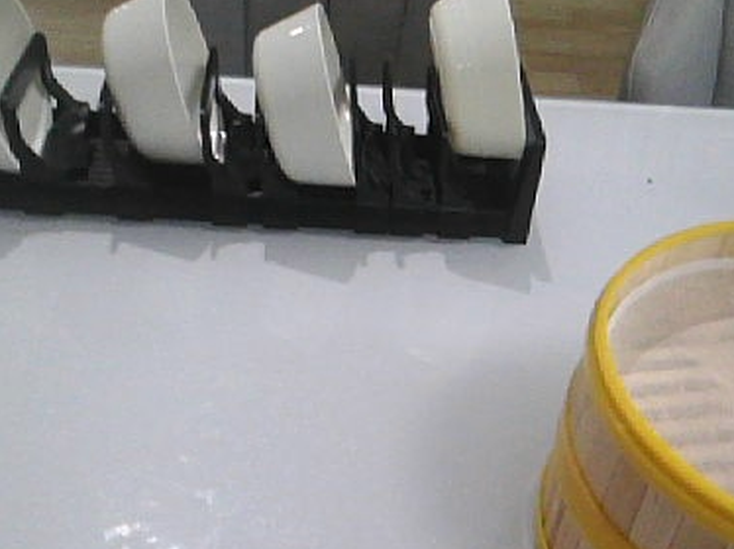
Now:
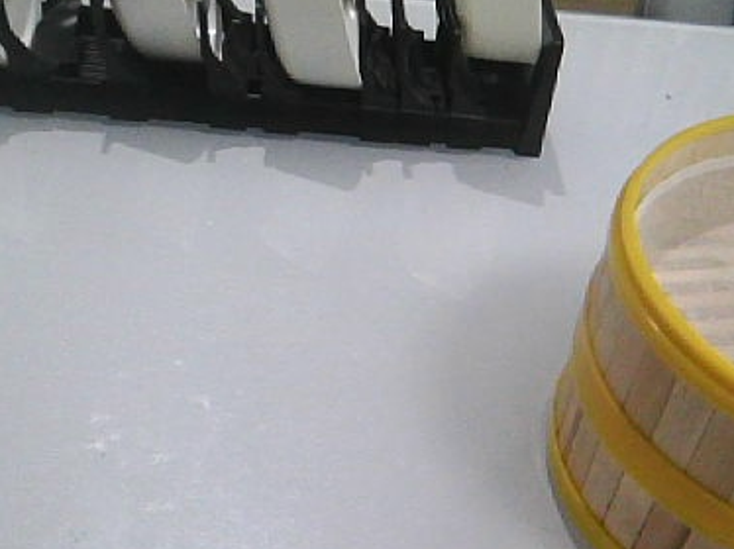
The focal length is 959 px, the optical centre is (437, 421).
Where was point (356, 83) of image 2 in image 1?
[350, 181]
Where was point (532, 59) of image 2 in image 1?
[518, 155]
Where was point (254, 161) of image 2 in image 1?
[254, 256]
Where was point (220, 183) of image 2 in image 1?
[222, 279]
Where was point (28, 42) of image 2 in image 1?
[38, 149]
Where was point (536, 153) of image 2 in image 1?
[523, 241]
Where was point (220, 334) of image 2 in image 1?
[223, 429]
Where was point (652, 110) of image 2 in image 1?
[634, 195]
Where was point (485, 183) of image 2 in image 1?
[475, 271]
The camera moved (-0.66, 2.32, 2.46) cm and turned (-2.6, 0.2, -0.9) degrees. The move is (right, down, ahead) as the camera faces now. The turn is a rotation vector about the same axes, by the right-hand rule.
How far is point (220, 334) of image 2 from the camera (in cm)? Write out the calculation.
Match in image 1: (223, 429)
Lens distortion: small
With the camera's turn undone = (223, 429) rotated by (2.6, -0.2, 0.9) degrees = (220, 382)
Parallax in y = 382 - 334 = 48 px
Pixels from centre = 382 - 421 = -39 px
Depth = (focal length * move down - pixels from centre * move ahead) / parallax = (959 * 2.32 - (-39) * 2.46) / 48 = (2224.88 - (-95.94)) / 48 = 2320.82 / 48 = 48.4 cm
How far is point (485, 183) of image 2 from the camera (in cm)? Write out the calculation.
Match in image 1: (475, 271)
Lens distortion: small
With the camera's turn undone = (475, 271) rotated by (2.6, -0.2, 0.9) degrees = (475, 227)
Parallax in y = 227 - 183 = 44 px
Pixels from centre = 227 - 421 = -194 px
Depth = (focal length * move down - pixels from centre * move ahead) / parallax = (959 * 2.32 - (-194) * 2.46) / 44 = (2224.88 - (-477.24)) / 44 = 2702.12 / 44 = 61.4 cm
